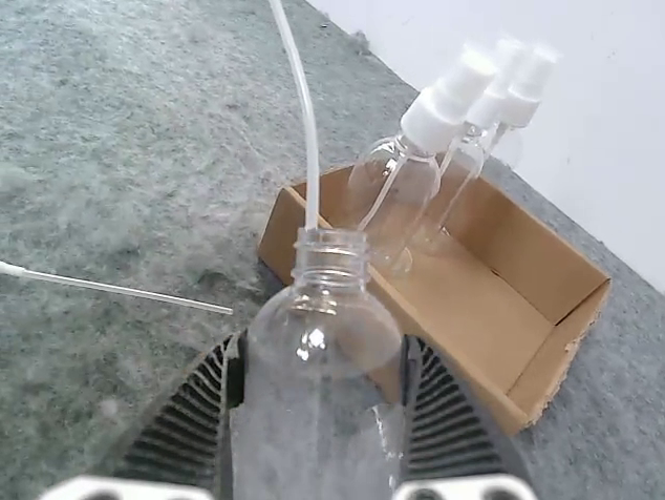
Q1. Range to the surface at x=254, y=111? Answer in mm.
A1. It's 356 mm away.

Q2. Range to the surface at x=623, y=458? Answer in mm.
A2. It's 256 mm away.

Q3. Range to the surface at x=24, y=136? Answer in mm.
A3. It's 266 mm away.

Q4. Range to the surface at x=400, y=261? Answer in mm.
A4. It's 296 mm away.

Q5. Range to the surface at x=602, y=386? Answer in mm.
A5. It's 287 mm away.

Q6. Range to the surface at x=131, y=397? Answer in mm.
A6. It's 193 mm away.

